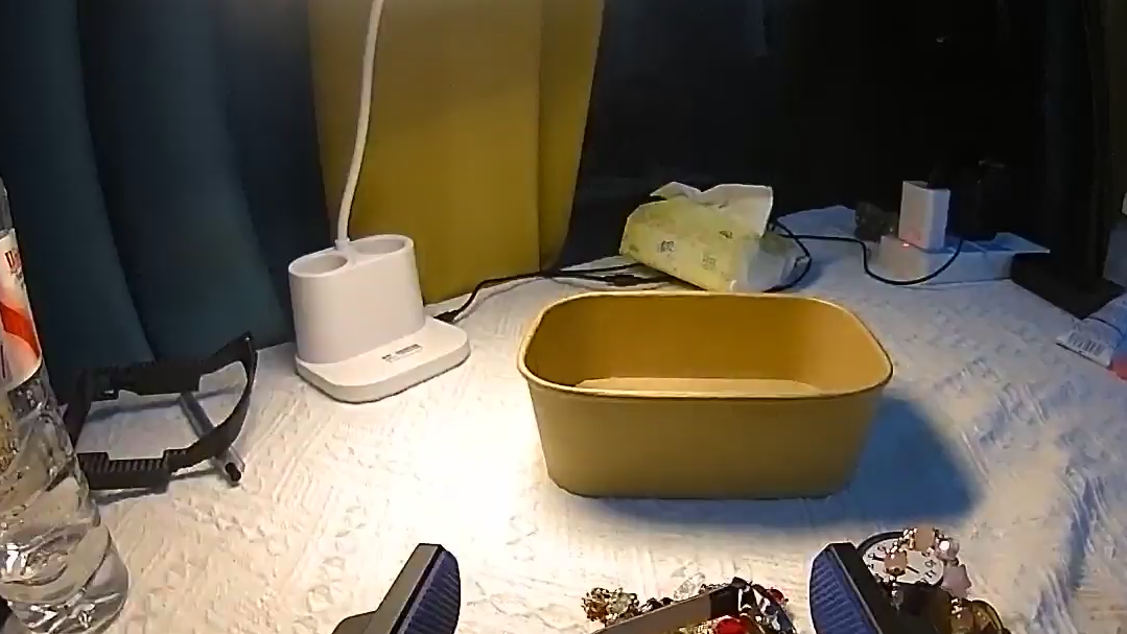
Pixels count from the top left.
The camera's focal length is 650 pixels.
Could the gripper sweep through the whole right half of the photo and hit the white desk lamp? no
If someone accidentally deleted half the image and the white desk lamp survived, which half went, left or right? right
